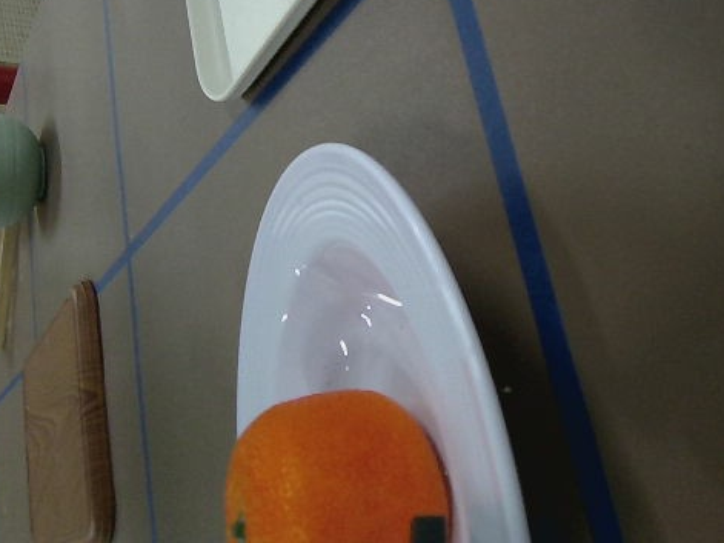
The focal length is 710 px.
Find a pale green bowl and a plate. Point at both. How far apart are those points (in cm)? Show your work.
Pale green bowl: at (11, 177), depth: about 76.5 cm
Plate: at (352, 305), depth: about 24.5 cm
Gap in the image plane: about 42.2 cm
Depth gap = 76.5 - 24.5 = 52.0 cm
Straight-line distance = sqrt(gap in the image plane^2 + depth gap^2) = sqrt(42.2^2 + 52.0^2) = 67.0 cm
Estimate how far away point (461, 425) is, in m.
0.154
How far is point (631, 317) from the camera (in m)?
0.180
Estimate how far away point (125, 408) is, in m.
0.542
